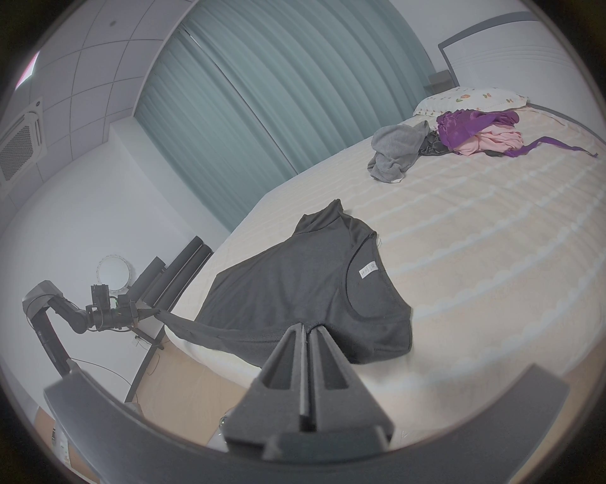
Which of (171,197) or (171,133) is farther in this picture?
(171,197)

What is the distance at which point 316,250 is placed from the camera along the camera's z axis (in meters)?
0.382

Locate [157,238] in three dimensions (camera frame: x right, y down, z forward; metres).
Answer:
(-1.982, -0.053, 1.777)

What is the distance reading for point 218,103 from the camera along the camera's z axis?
1324 millimetres

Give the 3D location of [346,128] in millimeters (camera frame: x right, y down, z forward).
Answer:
(405, -1056, 1304)

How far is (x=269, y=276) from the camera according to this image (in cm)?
41.6

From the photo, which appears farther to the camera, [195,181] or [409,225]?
[195,181]

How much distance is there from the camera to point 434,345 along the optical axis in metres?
0.127

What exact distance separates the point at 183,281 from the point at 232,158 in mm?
1712

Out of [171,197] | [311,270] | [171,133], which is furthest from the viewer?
[171,197]

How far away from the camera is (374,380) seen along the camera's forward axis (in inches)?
5.35

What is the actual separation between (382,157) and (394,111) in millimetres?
1284

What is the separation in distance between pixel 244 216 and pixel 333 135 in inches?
65.30

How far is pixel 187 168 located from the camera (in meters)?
1.947

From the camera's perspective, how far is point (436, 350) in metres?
0.123

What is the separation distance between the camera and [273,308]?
1.029 feet

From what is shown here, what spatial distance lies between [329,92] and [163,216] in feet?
8.331

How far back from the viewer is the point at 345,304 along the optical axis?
233 millimetres

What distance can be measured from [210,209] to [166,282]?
1.327 meters

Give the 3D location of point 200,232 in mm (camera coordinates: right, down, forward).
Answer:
(-1584, -154, 2294)

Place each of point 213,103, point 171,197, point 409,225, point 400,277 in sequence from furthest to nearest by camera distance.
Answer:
point 171,197 → point 213,103 → point 409,225 → point 400,277

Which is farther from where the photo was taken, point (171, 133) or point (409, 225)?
point (171, 133)

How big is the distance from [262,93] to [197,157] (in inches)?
48.43
